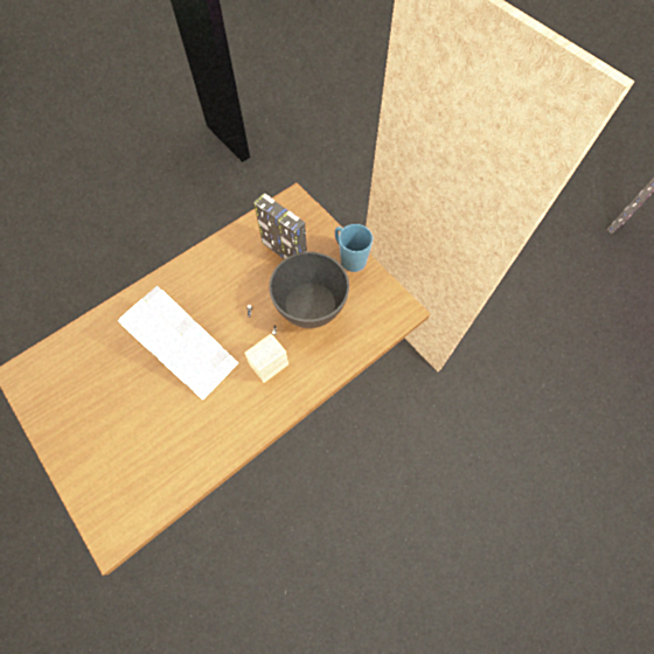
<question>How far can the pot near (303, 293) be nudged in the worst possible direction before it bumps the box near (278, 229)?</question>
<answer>12 mm.</answer>
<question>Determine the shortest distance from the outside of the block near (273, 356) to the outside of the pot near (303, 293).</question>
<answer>49 mm.</answer>
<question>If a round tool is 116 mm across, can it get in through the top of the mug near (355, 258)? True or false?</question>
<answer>False.</answer>
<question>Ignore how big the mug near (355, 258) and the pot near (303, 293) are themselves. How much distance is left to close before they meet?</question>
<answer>34 mm.</answer>
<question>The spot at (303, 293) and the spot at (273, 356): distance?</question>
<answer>210 mm.</answer>
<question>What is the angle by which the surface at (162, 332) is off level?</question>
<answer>25 deg.</answer>
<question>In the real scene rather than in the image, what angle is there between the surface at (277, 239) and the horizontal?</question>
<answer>90 deg.</answer>
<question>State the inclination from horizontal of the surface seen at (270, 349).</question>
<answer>0 deg.</answer>
